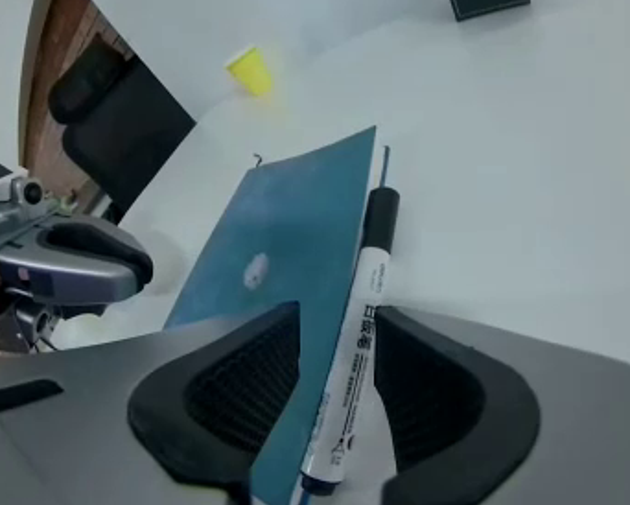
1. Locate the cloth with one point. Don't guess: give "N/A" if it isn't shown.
N/A
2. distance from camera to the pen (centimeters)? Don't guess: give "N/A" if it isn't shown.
The pen appears at a camera distance of 13.5cm.
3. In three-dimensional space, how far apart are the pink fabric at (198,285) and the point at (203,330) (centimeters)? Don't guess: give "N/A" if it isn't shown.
N/A
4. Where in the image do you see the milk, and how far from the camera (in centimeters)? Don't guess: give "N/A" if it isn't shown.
N/A
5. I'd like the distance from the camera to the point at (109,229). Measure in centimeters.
From the viewpoint of this photo, the point at (109,229) is 20.8cm away.
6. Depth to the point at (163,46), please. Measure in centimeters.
Seen from the camera, the point at (163,46) lies at a depth of 46.8cm.
